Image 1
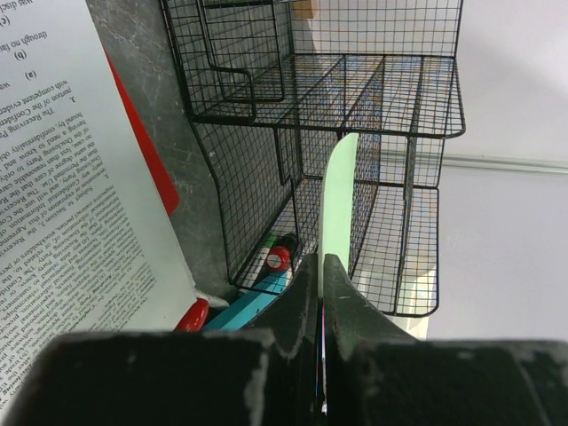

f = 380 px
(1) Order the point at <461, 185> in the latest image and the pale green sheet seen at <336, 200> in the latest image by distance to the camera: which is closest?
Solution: pale green sheet seen at <336, 200> in the latest image
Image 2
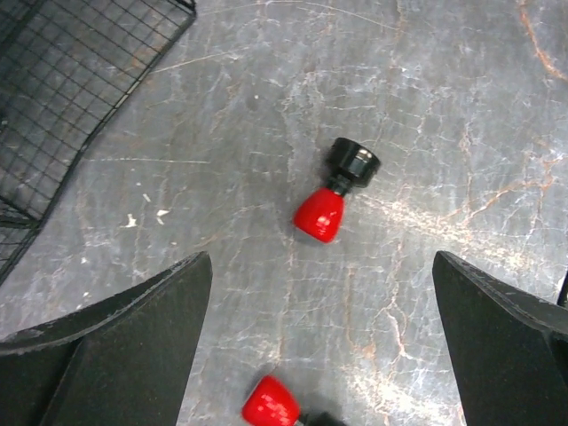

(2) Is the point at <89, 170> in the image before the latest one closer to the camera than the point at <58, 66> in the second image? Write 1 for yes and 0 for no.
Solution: 1
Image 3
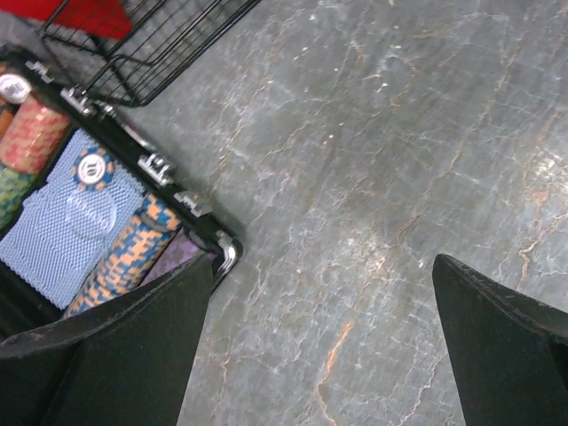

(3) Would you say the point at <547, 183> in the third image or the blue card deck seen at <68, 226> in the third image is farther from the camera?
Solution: blue card deck seen at <68, 226> in the third image
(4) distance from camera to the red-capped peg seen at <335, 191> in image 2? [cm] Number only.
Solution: 30
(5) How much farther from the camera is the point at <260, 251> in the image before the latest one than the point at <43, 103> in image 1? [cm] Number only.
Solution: 12
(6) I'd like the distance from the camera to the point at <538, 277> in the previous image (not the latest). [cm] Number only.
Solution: 30
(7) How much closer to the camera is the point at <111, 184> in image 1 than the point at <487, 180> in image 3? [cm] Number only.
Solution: 5
